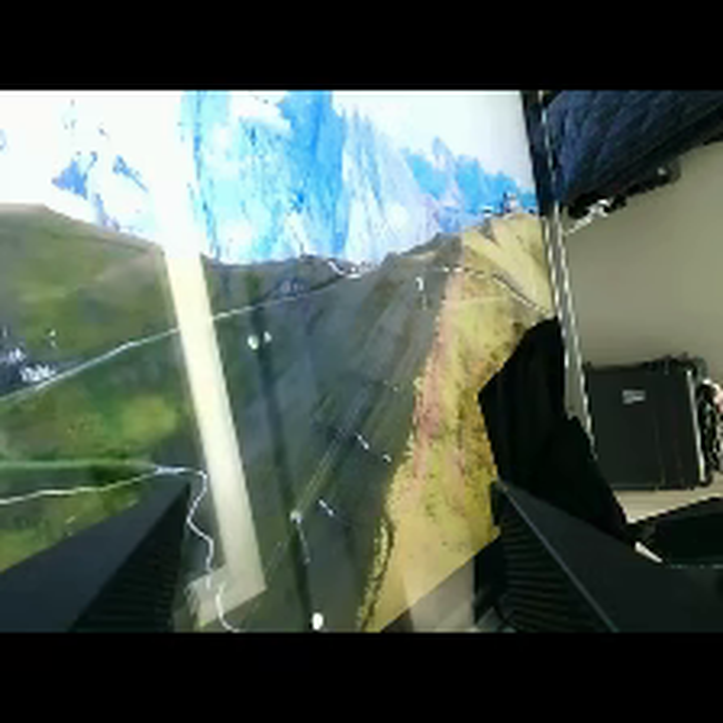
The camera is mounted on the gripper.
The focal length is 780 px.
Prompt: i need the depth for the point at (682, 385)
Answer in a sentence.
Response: The point at (682, 385) has a depth from the camera of 272.2 centimetres.

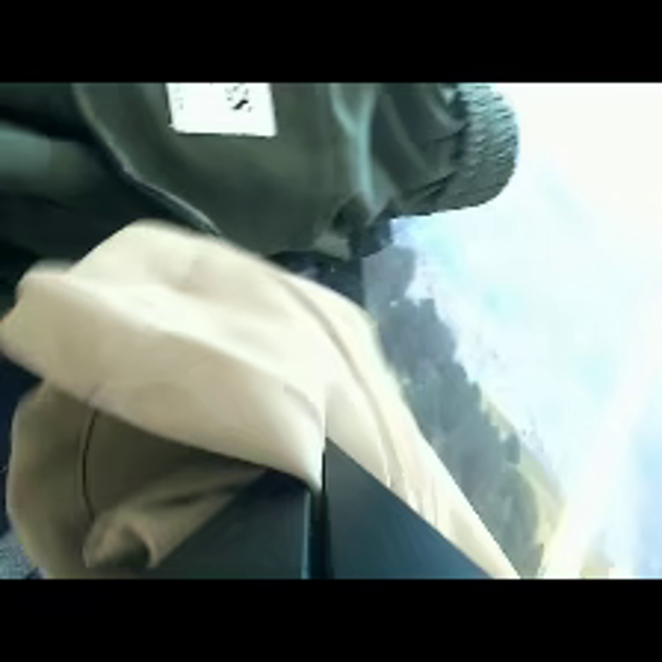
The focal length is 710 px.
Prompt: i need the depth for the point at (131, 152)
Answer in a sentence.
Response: The point at (131, 152) has a depth from the camera of 18.8 centimetres.

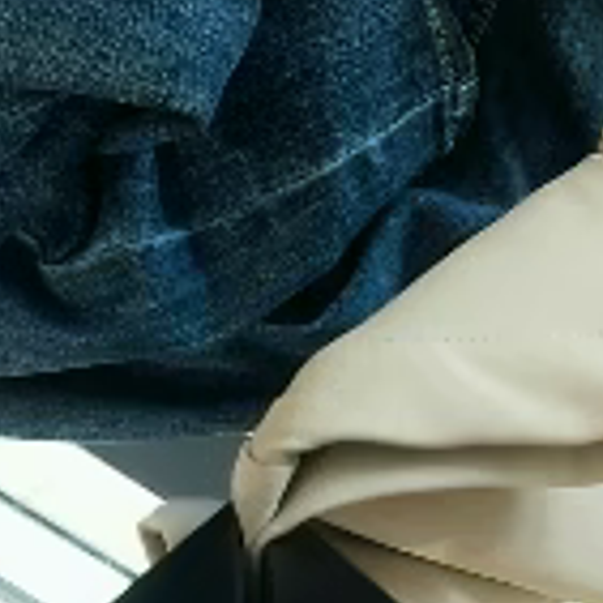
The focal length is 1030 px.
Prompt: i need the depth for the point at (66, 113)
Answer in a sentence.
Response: The point at (66, 113) has a depth from the camera of 25.2 centimetres.

